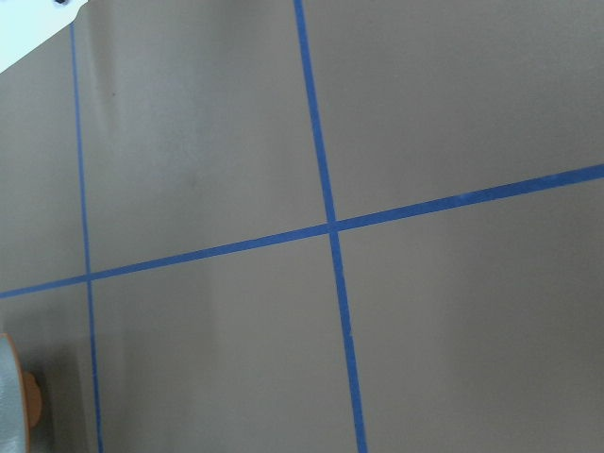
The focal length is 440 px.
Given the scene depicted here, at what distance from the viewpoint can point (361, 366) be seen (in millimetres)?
404

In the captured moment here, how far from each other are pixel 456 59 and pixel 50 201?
609 millimetres

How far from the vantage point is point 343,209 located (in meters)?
0.419

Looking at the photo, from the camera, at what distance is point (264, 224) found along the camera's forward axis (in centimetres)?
46.5

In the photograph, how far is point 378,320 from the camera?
0.397 meters

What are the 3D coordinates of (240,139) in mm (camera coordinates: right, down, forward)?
(-69, -96, 487)

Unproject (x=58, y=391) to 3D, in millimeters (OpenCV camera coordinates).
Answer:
(-362, 246, 642)

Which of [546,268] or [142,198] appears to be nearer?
[546,268]

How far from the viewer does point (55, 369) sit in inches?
25.53

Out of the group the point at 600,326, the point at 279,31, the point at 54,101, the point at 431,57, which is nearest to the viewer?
the point at 600,326

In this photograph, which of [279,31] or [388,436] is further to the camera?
[279,31]

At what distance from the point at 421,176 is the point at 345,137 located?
0.085 metres

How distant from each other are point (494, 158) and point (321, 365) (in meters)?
0.246

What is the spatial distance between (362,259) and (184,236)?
0.757 ft

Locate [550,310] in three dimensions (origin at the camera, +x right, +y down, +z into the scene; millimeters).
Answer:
(188, 65, 329)

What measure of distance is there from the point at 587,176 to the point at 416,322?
6.88 inches

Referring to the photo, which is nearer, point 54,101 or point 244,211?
point 244,211

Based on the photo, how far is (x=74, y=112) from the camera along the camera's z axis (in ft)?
2.123

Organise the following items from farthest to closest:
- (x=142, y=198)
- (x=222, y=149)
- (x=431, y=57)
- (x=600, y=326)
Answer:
1. (x=142, y=198)
2. (x=222, y=149)
3. (x=431, y=57)
4. (x=600, y=326)

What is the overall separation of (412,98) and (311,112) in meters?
0.103

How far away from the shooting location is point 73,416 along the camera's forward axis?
0.621 metres

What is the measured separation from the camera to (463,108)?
14.44 inches

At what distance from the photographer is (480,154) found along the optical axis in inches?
14.11
